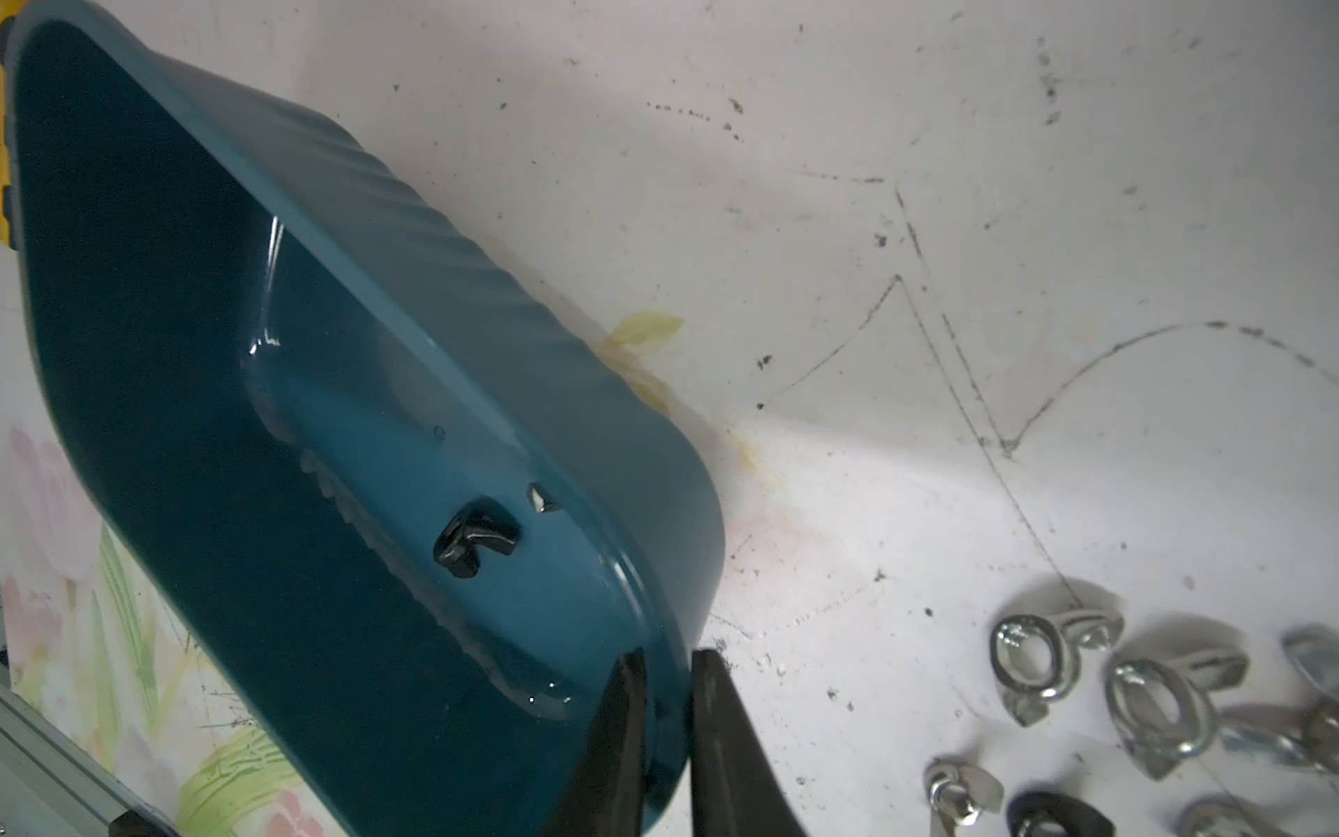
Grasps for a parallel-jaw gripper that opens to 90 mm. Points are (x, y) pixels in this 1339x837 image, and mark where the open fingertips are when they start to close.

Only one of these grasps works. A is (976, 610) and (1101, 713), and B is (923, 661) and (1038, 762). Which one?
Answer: A

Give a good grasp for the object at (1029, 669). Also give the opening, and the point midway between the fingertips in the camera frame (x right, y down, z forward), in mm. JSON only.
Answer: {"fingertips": [[955, 597], [1138, 711]], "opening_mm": 51, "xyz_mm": [107, 64, 132]}

